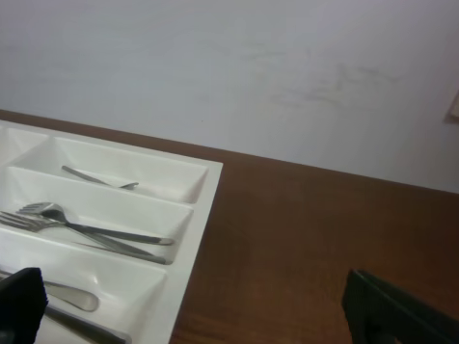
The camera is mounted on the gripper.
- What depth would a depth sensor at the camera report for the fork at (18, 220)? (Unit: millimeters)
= 371
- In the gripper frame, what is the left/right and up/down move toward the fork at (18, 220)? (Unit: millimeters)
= 207 left; 138 down
